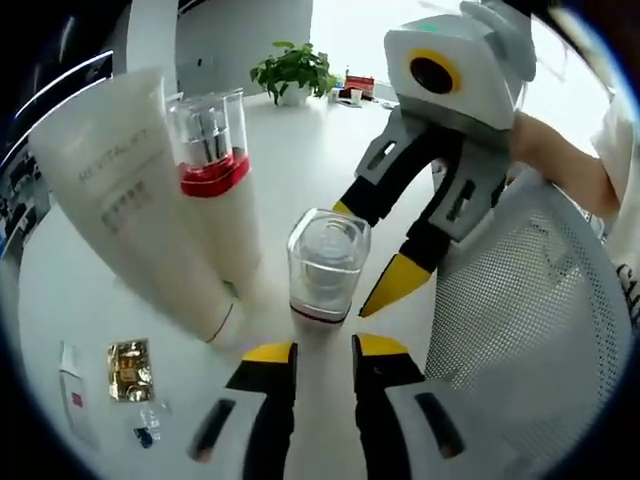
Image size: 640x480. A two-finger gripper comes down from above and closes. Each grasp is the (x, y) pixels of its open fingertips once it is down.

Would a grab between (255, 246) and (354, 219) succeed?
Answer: No

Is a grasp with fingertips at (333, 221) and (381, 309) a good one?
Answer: No

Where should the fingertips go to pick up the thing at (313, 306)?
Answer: [[268, 269], [377, 250]]

